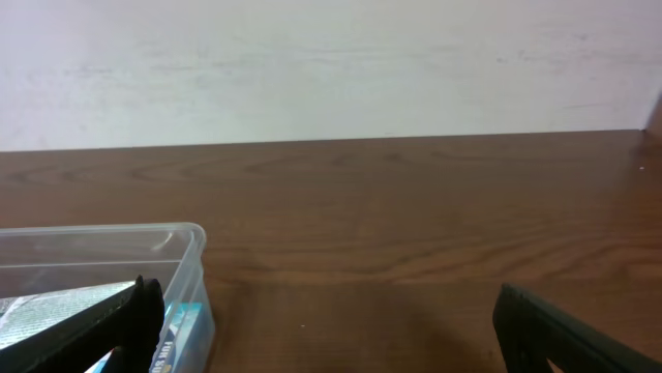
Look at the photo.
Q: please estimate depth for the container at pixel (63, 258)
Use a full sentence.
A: The picture puts the container at a depth of 28.1 centimeters.
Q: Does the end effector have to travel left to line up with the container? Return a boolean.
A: true
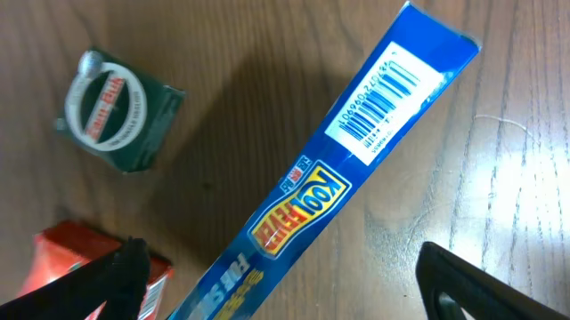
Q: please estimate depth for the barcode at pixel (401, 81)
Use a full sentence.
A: The picture puts the barcode at pixel (401, 81) at a depth of 8.5 centimeters.
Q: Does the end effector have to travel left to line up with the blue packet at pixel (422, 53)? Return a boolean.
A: false
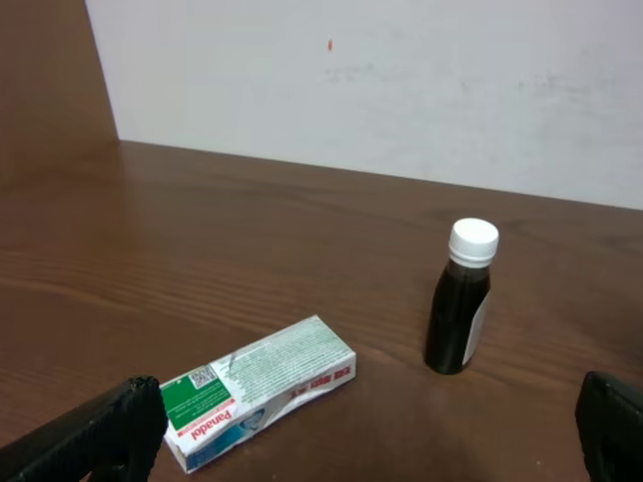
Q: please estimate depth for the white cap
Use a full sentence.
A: The picture puts the white cap at a depth of 27.2 centimeters.
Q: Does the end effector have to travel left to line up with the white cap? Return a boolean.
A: false
